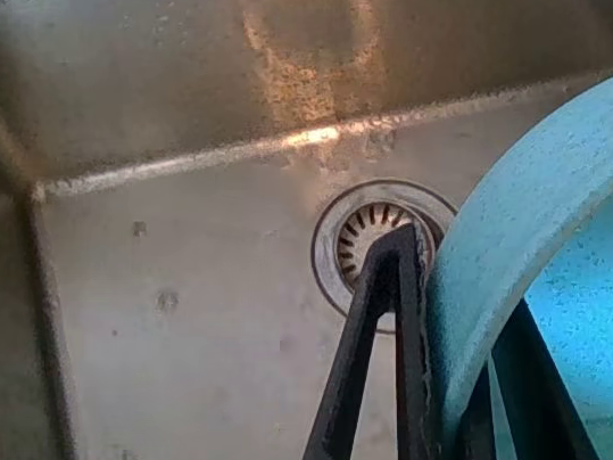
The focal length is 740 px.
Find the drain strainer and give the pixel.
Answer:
[362, 229]

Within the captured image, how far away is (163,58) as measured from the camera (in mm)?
413

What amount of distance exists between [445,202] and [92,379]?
0.254m

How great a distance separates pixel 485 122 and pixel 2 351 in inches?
13.37

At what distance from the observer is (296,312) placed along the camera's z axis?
478 mm

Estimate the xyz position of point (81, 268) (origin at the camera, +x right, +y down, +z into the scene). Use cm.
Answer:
(-14.0, 2.5, 47.3)

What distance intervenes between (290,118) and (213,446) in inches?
8.37

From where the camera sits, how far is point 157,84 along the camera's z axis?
0.431 m

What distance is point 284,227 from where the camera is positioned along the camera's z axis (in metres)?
0.492

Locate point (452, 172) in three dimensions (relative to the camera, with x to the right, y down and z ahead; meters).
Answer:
(0.101, -0.039, 0.508)

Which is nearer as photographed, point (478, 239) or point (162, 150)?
point (478, 239)

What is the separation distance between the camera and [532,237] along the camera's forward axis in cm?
8.9

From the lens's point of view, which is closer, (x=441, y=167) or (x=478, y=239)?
(x=478, y=239)

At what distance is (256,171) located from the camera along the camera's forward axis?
1.636 feet

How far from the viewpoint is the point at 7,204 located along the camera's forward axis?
0.441 meters

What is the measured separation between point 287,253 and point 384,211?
72mm

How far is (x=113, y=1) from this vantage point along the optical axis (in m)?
0.373

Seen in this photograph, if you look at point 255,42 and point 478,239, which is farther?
point 255,42
